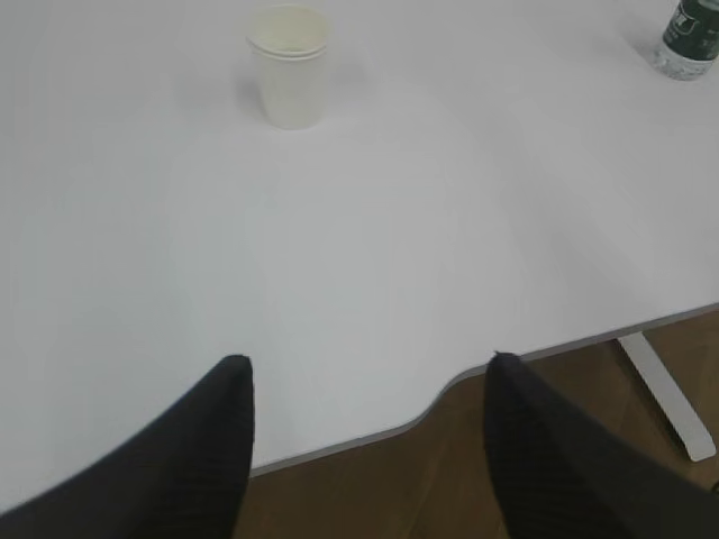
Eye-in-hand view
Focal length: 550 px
* **wrist frame vert delta from the gripper axis to the cup:** 0.05m up
* **side shift to align with the cup:** 0.06m left
* **the cup forward separation from the jaw tips along the approach axis:** 0.37m
